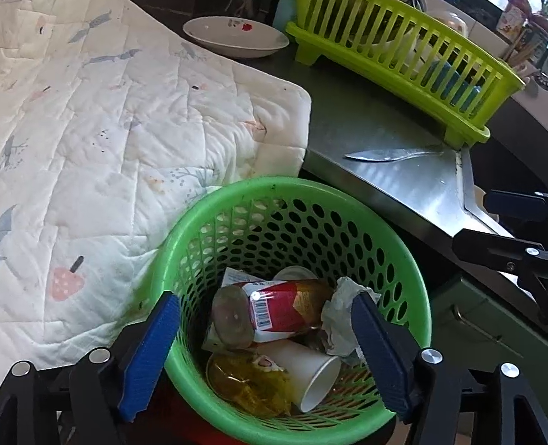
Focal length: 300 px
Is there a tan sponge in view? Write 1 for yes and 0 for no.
0
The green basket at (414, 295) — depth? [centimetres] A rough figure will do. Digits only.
28
